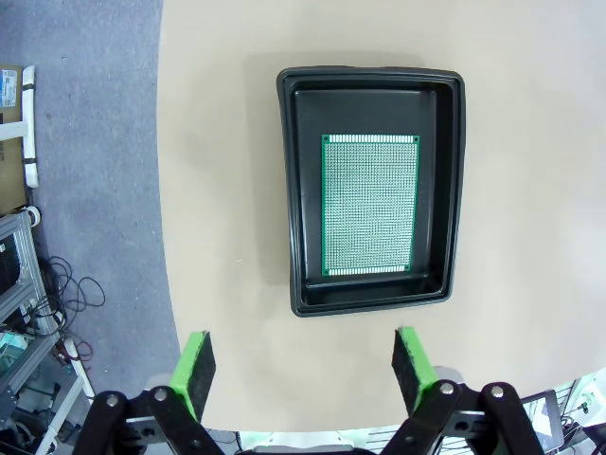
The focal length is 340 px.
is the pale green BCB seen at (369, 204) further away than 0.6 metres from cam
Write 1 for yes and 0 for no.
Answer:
0
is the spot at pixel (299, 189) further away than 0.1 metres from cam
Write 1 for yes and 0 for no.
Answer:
1
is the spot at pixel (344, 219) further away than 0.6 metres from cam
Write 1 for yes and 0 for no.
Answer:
0
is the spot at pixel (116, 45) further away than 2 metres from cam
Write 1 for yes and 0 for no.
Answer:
0
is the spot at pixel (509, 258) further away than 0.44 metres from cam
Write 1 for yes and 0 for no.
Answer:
0
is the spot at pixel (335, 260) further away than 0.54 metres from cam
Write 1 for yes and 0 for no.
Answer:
0
